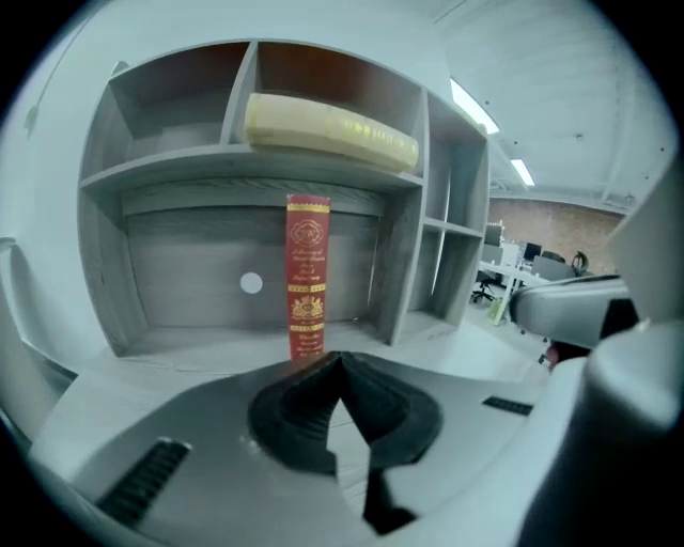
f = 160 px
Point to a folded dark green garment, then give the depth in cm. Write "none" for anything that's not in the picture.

none

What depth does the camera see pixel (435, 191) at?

Approximately 40.9cm.

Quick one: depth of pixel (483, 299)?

Approximately 221.7cm.

